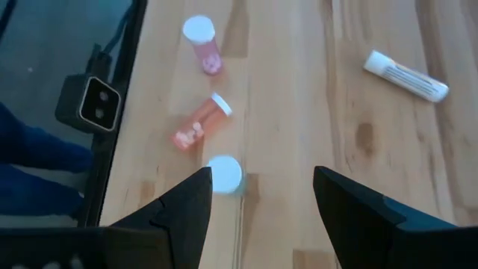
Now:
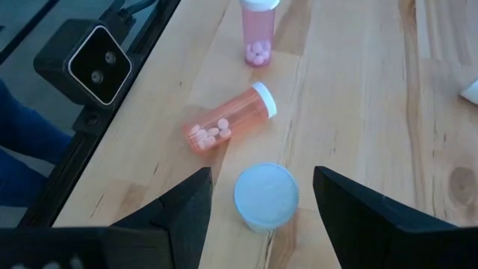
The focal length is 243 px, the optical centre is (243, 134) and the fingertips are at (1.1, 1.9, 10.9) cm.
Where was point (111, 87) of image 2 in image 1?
[110, 116]
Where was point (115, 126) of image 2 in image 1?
[120, 142]
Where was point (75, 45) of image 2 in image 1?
[79, 97]
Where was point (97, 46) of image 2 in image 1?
[93, 91]
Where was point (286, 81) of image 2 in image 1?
[236, 82]
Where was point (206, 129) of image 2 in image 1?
[185, 133]
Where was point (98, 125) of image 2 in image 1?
[108, 144]
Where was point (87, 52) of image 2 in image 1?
[88, 99]
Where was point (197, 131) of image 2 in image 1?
[180, 136]
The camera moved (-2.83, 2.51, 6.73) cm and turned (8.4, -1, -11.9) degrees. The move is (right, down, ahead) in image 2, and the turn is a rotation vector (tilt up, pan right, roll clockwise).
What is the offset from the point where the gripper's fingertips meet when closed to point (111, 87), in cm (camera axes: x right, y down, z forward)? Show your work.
In image 1: (110, 116)
Lens distortion: small
With the camera's turn undone = (110, 116) rotated by (-8.4, 1, 11.9) degrees = (119, 125)
Parallax in y = 125 − 87 = 38 px
Pixels from centre = 125 − 134 = -9 px
Depth = (focal length × move down − pixels from centre × move ahead) ÷ parallax = (243 × 2.51 − (-9) × 6.73) ÷ 38 = (609.93 − (-60.57)) ÷ 38 = 670.5 ÷ 38 = 17.6 cm
Right of the camera = (x − centre x) × depth ÷ focal length = (111 − 243) × 17.6 ÷ 243 = -9.6 cm
Down from the camera = (y − centre y) × depth ÷ focal length = (87 − 134) × 17.6 ÷ 243 = -3.4 cm
Offset = (right, down, depth) − fingertips = (-9.6, -3.4, 17.6) − (1.1, 1.9, 10.9) = (-10.7, -5.3, 6.7) cm
Between the fingers? no
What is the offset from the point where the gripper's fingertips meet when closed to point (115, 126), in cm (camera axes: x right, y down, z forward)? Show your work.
In image 1: (120, 142)
Lens distortion: small
With the camera's turn undone = (120, 142) rotated by (-8.4, 1, 11.9) degrees = (122, 152)
Parallax in y = 152 − 126 = 26 px
Pixels from centre = 152 − 134 = 18 px
Depth = (focal length × move down − pixels from centre × move ahead) ÷ parallax = (243 × 2.51 − 18 × 6.73) ÷ 26 = (609.93 − 121.14) ÷ 26 = 488.79 ÷ 26 = 18.8 cm
Right of the camera = (x − centre x) × depth ÷ focal length = (115 − 243) × 18.8 ÷ 243 = -9.9 cm
Down from the camera = (y − centre y) × depth ÷ focal length = (126 − 134) × 18.8 ÷ 243 = -0.6 cm
Offset = (right, down, depth) − fingertips = (-9.9, -0.6, 18.8) − (1.1, 1.9, 10.9) = (-11.0, -2.5, 7.9) cm
Between the fingers? no
